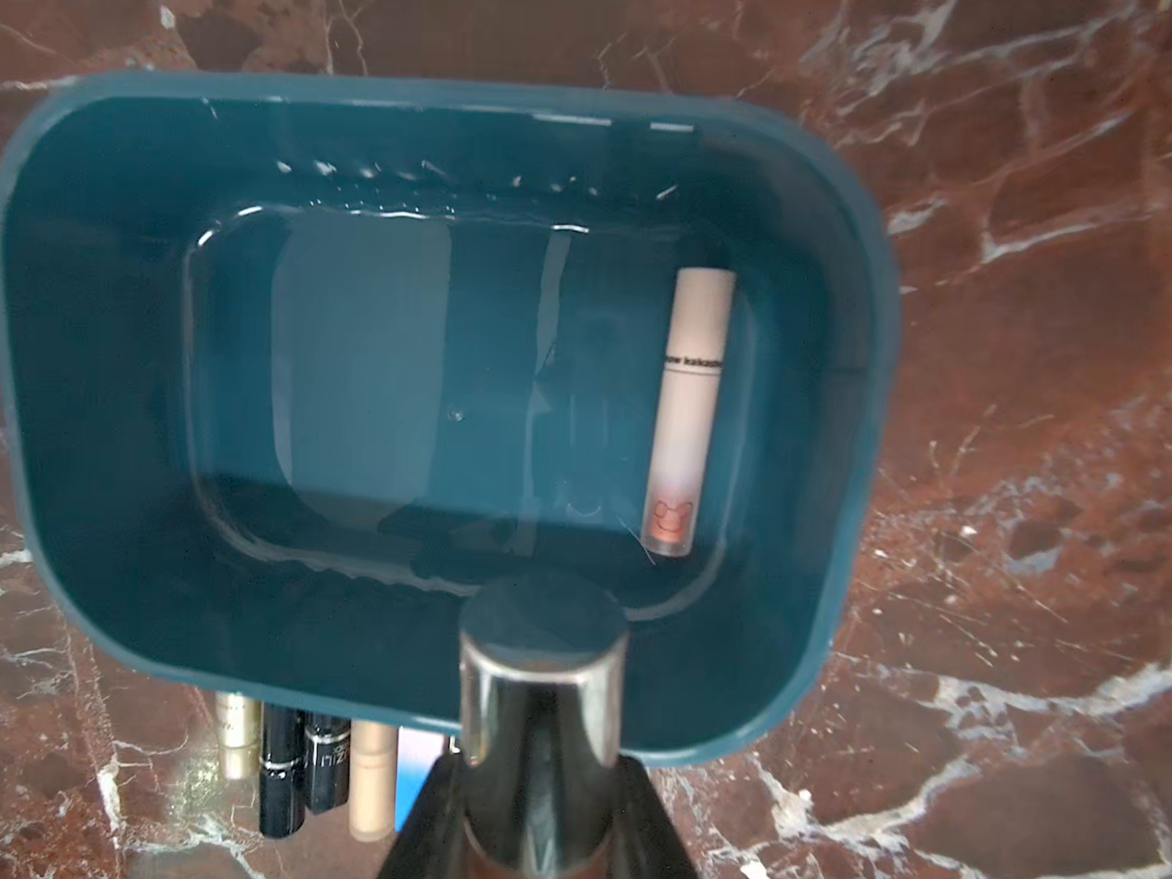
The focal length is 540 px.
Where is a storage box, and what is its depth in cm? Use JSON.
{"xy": [96, 449], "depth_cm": 18.8}
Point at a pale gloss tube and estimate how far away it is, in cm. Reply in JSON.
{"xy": [691, 398], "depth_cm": 18.1}
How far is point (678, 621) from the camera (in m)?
0.20
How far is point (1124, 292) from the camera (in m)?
0.18
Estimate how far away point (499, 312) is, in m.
0.20
